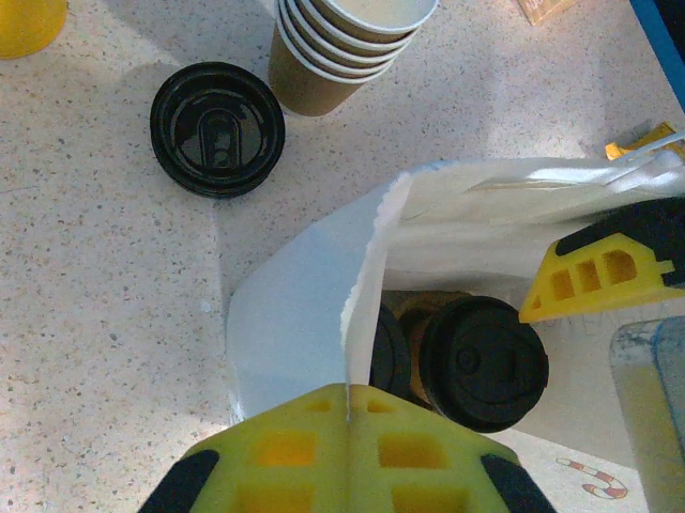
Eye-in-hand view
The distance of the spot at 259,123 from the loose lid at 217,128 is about 3.1 centimeters.
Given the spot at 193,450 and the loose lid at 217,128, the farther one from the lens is the loose lid at 217,128.
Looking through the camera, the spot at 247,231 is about 32.8 centimeters away.
